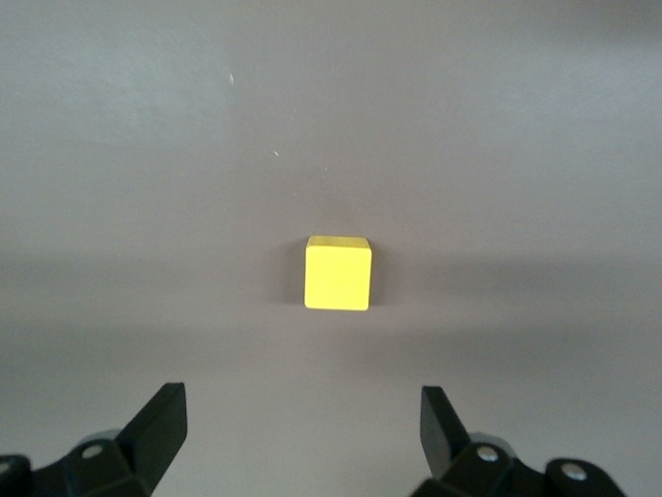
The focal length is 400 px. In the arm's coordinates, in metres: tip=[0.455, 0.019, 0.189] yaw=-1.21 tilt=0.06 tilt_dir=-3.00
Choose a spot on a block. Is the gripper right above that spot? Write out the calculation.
Block: at (336, 273)
Where the gripper would land: (319, 296)
Error right in the picture ≈ 0.013 m
Error up in the picture ≈ 0.017 m
Picture right, in the arm's axes = (cos(yaw), sin(yaw)) = (cos(-1.21), sin(-1.21)) = (0.353, -0.936)
Picture up, in the arm's axes = (-sin(yaw), cos(yaw)) = (0.936, 0.353)
Move = error right * picture right + error up * picture up = 0.013 * (0.353, -0.936) + 0.017 * (0.936, 0.353) = (0.021, -0.006) m
New position = tip + move = (0.455, 0.019) + (0.021, -0.006) = (0.476, 0.013) m
Length of the move = sqrt(0.021^2 + (-0.006)^2) = 0.022 m
Lined up (within 0.02 m)? 0.022 >= 0.02, so no
